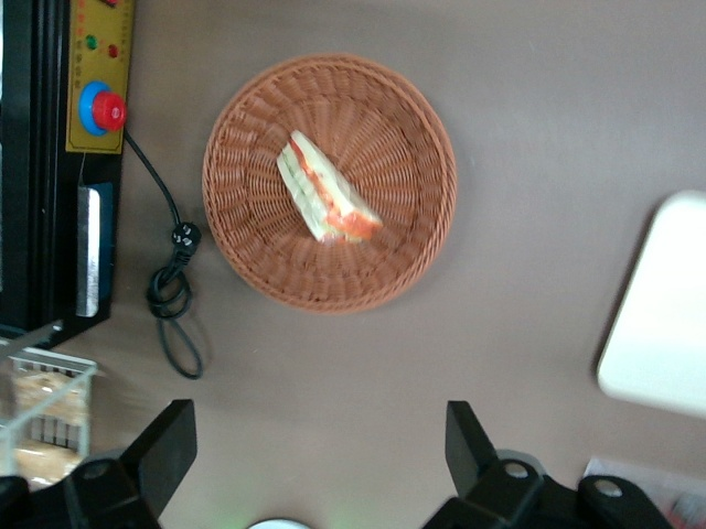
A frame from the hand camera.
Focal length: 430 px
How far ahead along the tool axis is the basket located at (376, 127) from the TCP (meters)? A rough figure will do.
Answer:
0.37 m
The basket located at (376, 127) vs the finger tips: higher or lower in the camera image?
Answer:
higher
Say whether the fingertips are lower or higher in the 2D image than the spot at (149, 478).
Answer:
higher
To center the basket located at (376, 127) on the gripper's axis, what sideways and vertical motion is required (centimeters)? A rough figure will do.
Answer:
right: 4 cm, then up: 16 cm
